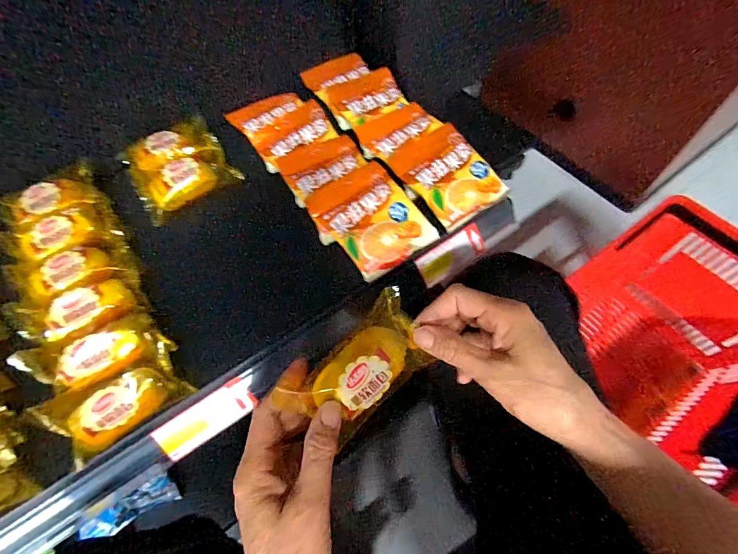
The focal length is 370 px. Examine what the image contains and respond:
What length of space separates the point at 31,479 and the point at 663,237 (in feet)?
3.092

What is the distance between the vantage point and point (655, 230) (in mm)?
688

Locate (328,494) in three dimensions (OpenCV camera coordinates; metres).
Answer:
(-0.026, 0.139, 0.239)

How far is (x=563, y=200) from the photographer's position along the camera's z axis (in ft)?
3.007

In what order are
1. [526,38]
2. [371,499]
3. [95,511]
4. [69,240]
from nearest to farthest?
[69,240] < [95,511] < [371,499] < [526,38]

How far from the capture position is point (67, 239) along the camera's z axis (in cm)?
41.2

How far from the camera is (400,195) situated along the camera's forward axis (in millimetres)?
430

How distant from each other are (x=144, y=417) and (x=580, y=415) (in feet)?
1.176

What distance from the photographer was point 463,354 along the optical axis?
10.45 inches

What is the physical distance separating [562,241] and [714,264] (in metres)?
0.312

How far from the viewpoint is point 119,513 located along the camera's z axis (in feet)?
1.842

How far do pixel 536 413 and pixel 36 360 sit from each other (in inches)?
16.71

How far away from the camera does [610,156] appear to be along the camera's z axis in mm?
898

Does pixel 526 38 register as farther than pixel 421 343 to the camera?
Yes

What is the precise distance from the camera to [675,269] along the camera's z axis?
2.288ft

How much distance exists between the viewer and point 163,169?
44.1 cm

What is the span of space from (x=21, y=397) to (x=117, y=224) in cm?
19.5

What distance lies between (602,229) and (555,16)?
1.632ft

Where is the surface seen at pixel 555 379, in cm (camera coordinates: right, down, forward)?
(12.1, 6.7, 24.3)

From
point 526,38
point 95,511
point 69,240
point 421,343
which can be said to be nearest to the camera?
point 421,343

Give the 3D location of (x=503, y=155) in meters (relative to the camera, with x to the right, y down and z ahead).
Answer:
(0.360, -0.323, 0.999)

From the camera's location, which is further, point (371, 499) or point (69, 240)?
point (371, 499)

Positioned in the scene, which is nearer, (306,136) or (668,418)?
(306,136)
